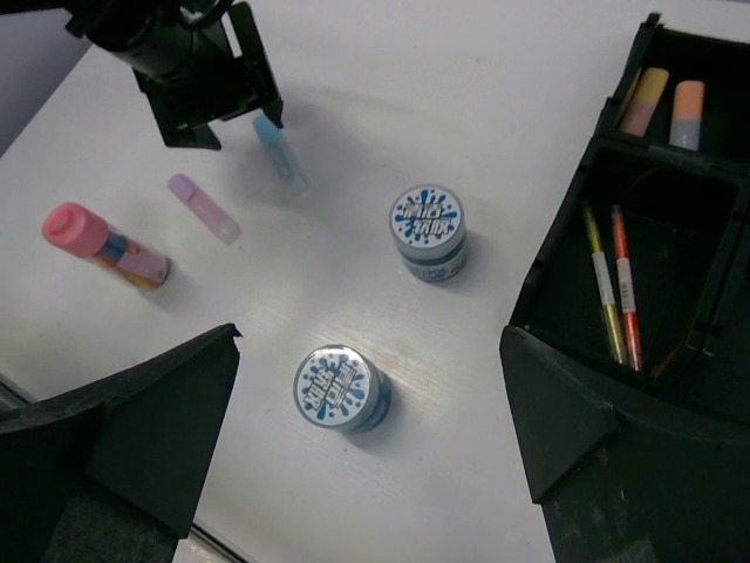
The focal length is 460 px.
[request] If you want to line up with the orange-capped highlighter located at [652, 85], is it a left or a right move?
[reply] Right.
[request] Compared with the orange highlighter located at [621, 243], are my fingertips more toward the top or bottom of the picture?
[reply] The fingertips are closer to the bottom edge than the orange highlighter located at [621, 243].
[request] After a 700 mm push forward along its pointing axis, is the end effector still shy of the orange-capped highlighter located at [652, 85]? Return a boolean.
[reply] False
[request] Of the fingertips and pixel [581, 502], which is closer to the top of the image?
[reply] The fingertips are nearer the top of the image than pixel [581, 502].
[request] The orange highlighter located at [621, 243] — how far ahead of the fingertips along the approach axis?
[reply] 20.2 cm in the pointing direction.
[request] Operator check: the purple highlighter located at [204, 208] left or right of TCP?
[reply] My answer: left.
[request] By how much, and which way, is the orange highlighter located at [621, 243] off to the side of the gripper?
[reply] From here, 21.2 cm to the right.
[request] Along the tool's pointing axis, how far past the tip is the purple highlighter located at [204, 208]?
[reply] 30.5 cm forward.
